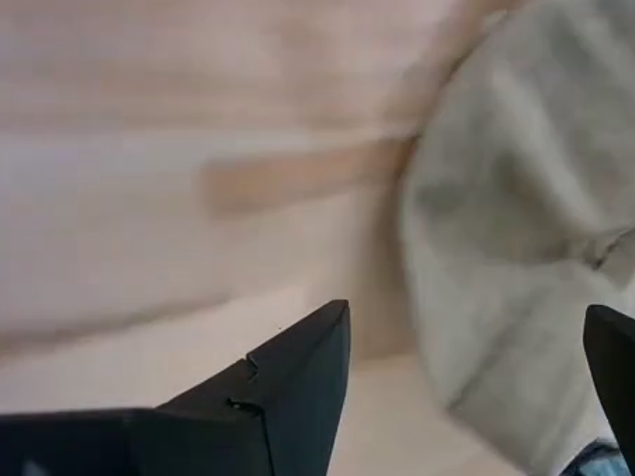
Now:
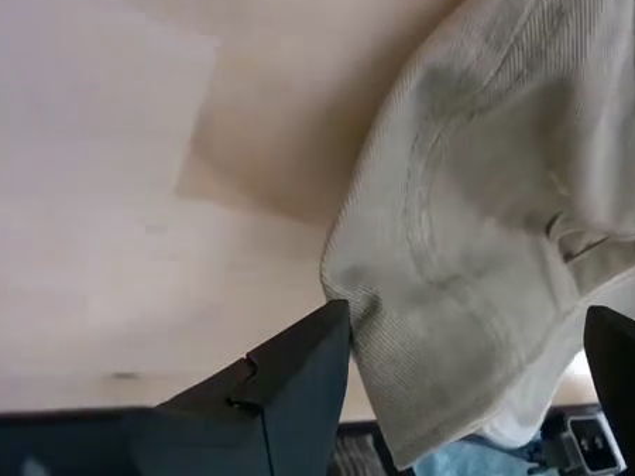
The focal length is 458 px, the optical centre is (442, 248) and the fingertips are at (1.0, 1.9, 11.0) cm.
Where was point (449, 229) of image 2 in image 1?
[487, 291]
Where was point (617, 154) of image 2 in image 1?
[576, 178]
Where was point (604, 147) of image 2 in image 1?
[563, 179]
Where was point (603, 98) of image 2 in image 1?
[538, 151]
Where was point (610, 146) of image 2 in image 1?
[566, 176]
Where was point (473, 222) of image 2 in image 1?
[503, 275]
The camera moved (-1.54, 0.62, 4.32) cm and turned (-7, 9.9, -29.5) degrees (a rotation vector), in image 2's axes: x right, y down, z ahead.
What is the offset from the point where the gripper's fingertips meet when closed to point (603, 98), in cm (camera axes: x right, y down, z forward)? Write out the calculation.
Same point in image 1: (538, 151)
Lens distortion: small
Corrected for the turn = (538, 151) rotated by (7, -9.9, 29.5) degrees = (511, 138)
Shift in x = 511 − 603 = -92 px
Pixels from centre = 511 − 442 = 69 px
Depth = (focal length × move right − pixels from centre × move ahead) / shift = (458 × (-1.54) − 69 × 4.32) / (-92) = (-705.32 − 298.08) / (-92) = -1003.4 / (-92) = 10.9 cm
Right of the camera = (x − centre x) × depth / focal length = (603 − 442) × 10.9 / 458 = 3.8 cm
Down from the camera = (y − centre y) × depth / focal length = (98 − 248) × 10.9 / 458 = -3.6 cm
From the fingertips = (right, down, depth) − fingertips = (3.8, -3.6, 10.9) − (1.0, 1.9, 11.0) = (2.8, -5.5, -0.1) cm
Between the fingers? no
